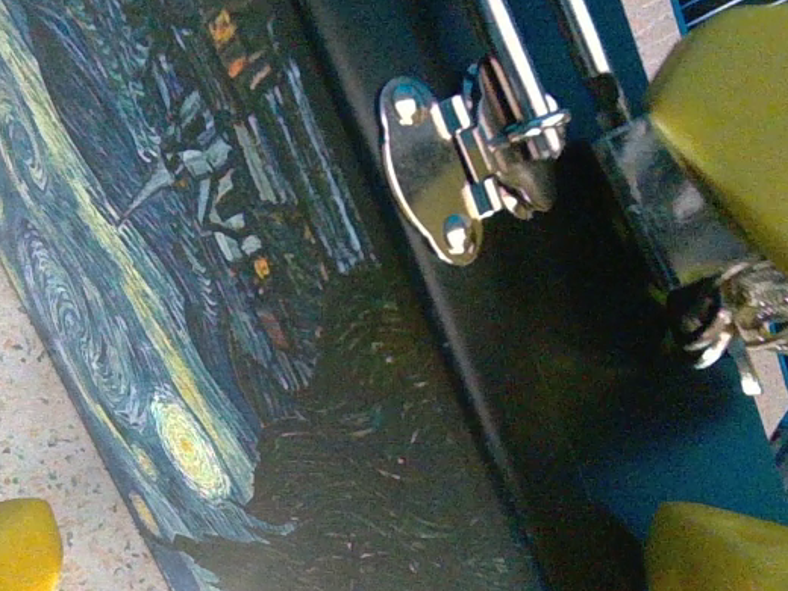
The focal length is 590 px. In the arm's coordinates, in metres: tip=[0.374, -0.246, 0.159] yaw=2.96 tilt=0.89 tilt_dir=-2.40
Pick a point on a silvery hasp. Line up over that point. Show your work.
Silvery hasp: at (453, 168)
Going straight down, the gripper lands at: (211, 502)
Gap right in the image ~ -0.007 m (measured in the arm's xy plane; from this camera angle, the point appears right of the landing spot)
Gap up in the image ~ 0.048 m
Image right, in the arm's axes = (cos(yaw), sin(yaw)) = (cos(2.96), sin(2.96)) = (-0.984, 0.181)
Image up, in the arm's axes = (-sin(yaw), cos(yaw)) = (-0.181, -0.984)
Move = gap right * image right + gap up * image up = -0.007 * (-0.984, 0.181) + 0.048 * (-0.181, -0.984) = (-0.002, -0.048) m
Target = tip + move = (0.374, -0.246) + (-0.002, -0.048) = (0.372, -0.294) m
Length of the move = sqrt((-0.002)**2 + (-0.048)**2) = 0.048 m
Lined up before moving (within 0.02 m)? 0.048 >= 0.02, so no
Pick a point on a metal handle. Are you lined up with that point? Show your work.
Metal handle: at (506, 25)
Going straight down, the gripper lands at: (211, 502)
Gap right in the image ~ -0.003 m
Gap up in the image ~ 0.067 m
Image right, in the arm's axes = (cos(yaw), sin(yaw)) = (cos(2.96), sin(2.96)) = (-0.984, 0.181)
Image up, in the arm's axes = (-sin(yaw), cos(yaw)) = (-0.181, -0.984)
Move = gap right * image right + gap up * image up = -0.003 * (-0.984, 0.181) + 0.067 * (-0.181, -0.984) = (-0.009, -0.066) m
Target = tip + move = (0.374, -0.246) + (-0.009, -0.066) = (0.365, -0.312) m
Length of the move = sqrt((-0.009)**2 + (-0.066)**2) = 0.067 m
Lined up (within 0.02 m)? 0.067 >= 0.02, so no
